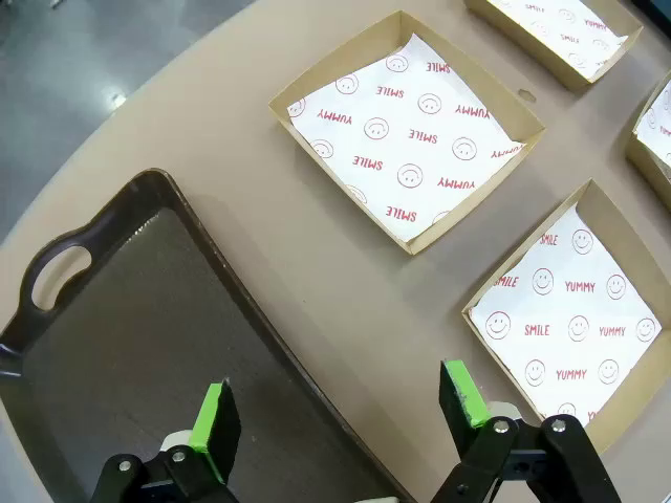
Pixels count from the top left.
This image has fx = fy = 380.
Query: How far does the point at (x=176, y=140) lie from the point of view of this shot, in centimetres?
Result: About 28.1 cm.
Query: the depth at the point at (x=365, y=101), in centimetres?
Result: About 26.5 cm.
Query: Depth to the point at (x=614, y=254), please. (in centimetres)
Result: About 22.6 cm.
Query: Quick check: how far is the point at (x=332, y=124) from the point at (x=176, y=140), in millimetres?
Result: About 128 mm.
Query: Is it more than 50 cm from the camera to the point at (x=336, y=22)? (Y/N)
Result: N.
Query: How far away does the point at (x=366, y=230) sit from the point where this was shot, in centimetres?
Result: About 25.1 cm.
